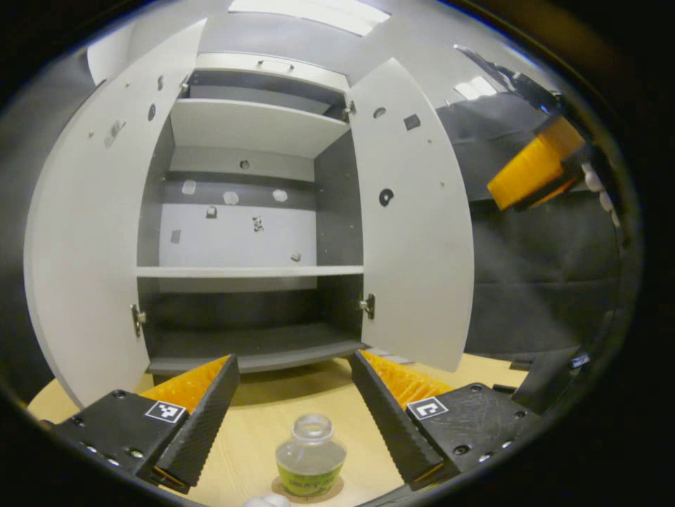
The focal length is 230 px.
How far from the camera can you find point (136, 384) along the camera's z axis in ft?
0.512

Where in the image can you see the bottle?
[310,456]

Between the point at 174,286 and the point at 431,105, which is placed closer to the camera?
the point at 431,105

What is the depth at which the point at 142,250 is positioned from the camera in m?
0.300

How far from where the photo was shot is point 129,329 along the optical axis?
0.617 feet

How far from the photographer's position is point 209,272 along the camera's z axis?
1.004ft

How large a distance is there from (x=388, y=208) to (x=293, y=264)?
0.372 m

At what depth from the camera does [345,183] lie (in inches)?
22.32

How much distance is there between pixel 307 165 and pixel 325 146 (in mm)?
112

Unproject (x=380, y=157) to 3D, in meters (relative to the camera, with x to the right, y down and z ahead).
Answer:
(0.101, -0.232, 0.439)

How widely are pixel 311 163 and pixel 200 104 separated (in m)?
0.455

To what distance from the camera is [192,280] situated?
484mm

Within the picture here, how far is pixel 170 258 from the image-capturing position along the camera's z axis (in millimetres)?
475

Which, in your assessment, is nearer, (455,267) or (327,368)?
(455,267)

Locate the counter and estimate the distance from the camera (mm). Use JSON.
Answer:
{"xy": [263, 412], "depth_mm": 322}

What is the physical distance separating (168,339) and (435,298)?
0.553 meters

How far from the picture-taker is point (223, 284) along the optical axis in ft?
1.742

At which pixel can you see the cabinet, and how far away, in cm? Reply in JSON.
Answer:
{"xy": [249, 232], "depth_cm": 60.6}

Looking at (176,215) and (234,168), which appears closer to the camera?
(176,215)

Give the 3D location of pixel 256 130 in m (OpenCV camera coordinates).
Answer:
(-0.208, -0.393, 0.509)

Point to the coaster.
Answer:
(335, 489)
